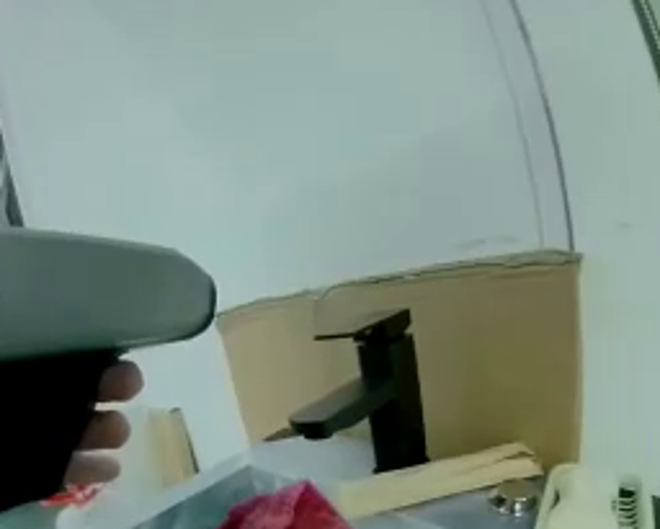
Input: Depth estimate for the spot at pixel x=527, y=300, please. Use mm. Number only.
Output: 359
Input: Could you estimate how far the spot at pixel x=155, y=171 is from the camera in mm? Number only.
Output: 844
Input: Depth to the spot at pixel x=457, y=274, please. Use mm. Number only.
Output: 409
Input: Check which of the spot at pixel x=269, y=143 and the spot at pixel x=52, y=197 is farther from the camera.
Output: spot at pixel x=52, y=197
Input: Tell me if the spot at pixel x=251, y=210 is beyond 300 millimetres from the camera. True or false?
Output: true
Input: In this image, is the spot at pixel x=65, y=504 over 300 millimetres away from the camera? True or false?
Output: true
